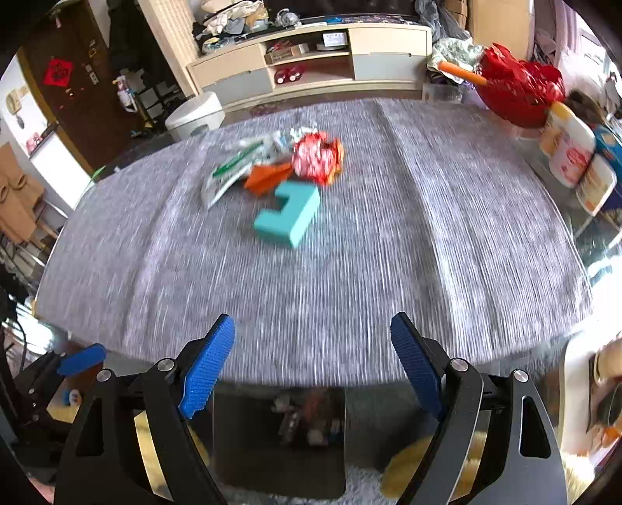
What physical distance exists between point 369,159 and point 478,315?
20.1 cm

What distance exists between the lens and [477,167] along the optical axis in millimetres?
224

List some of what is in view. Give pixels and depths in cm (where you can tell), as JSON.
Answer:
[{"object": "white round stool", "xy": [196, 115]}, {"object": "crumpled red wrapper", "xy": [316, 157], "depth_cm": 21.7}, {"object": "red basket", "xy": [517, 87]}, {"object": "dark bin", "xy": [278, 438]}, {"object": "low cabinet", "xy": [311, 58]}, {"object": "teal block", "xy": [290, 215], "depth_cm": 20.6}]

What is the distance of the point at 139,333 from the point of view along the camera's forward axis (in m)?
0.192

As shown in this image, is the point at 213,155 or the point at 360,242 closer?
the point at 360,242

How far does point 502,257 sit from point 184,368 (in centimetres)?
24.0

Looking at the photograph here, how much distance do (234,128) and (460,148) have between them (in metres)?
0.361

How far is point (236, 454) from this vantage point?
26.9 centimetres

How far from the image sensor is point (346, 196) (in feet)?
0.763

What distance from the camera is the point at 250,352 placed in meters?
0.170

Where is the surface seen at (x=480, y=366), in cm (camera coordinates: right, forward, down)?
(12.5, 12.9, 8.2)

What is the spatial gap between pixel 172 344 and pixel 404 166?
297mm

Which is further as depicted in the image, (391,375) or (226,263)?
(226,263)

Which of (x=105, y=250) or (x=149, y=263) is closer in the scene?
(x=149, y=263)

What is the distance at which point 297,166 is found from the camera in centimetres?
21.8

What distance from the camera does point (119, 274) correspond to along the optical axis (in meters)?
0.243

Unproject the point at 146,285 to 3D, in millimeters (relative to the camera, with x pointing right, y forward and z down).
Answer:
(-184, 221, 34)

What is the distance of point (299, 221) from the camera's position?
207 mm
